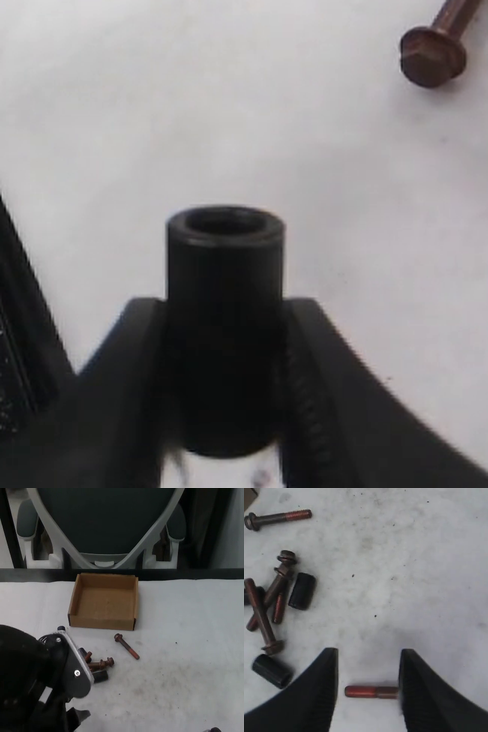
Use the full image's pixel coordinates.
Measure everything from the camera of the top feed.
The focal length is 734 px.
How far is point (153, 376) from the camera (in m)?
0.096
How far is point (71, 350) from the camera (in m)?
0.220
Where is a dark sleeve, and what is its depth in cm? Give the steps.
Position in the image: (225, 263)
Opposite edges: (223, 457), (226, 206)
Size in the image = sqrt((226 - 223)**2 + (457 - 206)**2) = 251 px
Actual size ~ 3.6 cm
Distance from the camera = focal length * actual size / size in the image = 734 * 3.6 / 251 = 10.5 cm
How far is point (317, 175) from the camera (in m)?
0.223
